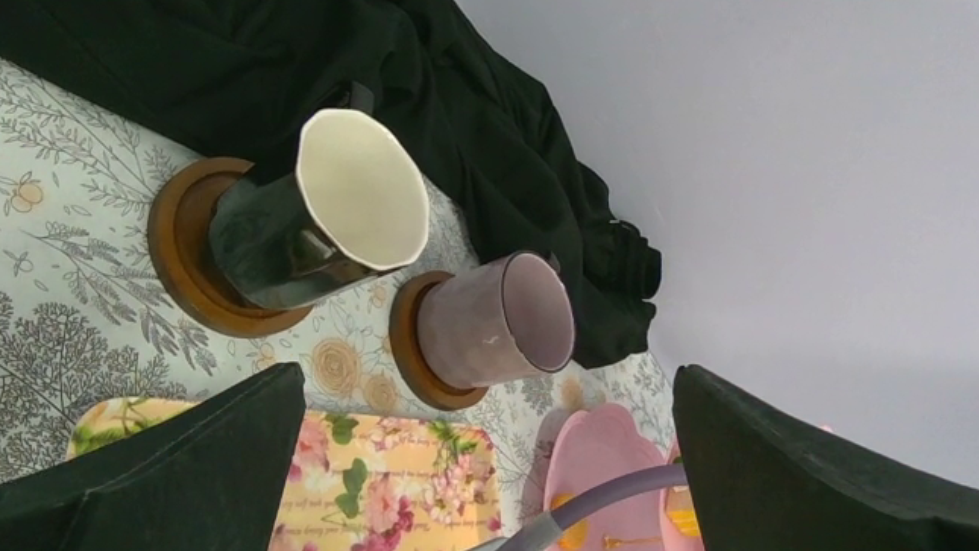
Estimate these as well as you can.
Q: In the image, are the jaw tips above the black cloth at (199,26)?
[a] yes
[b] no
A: b
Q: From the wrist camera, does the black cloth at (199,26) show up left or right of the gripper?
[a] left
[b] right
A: a
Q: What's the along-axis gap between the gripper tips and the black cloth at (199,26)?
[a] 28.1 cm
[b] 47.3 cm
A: a
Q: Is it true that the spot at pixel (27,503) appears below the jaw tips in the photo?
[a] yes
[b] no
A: a
